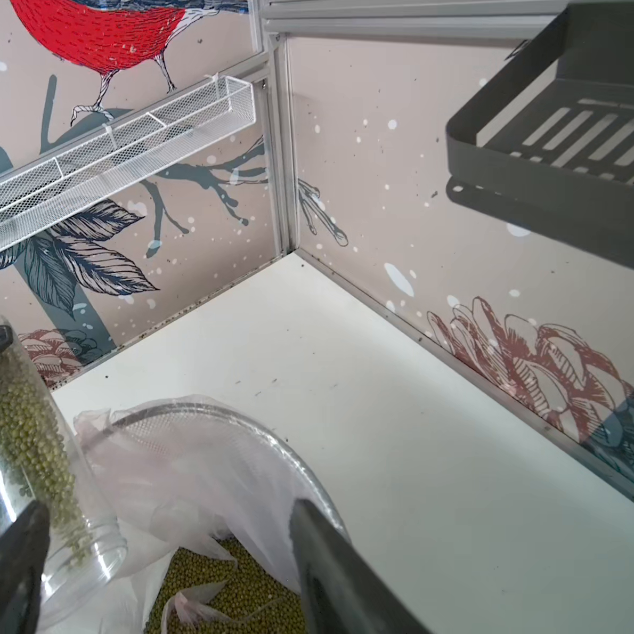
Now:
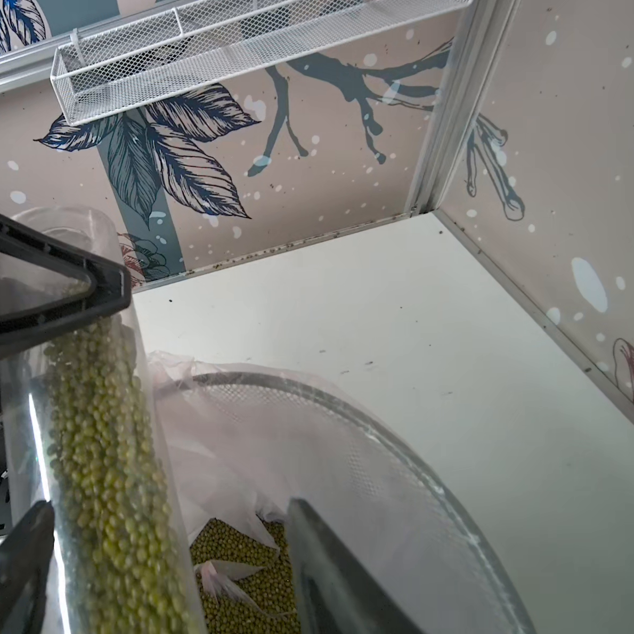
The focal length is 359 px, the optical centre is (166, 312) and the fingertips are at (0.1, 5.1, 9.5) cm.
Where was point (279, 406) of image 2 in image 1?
[180, 426]
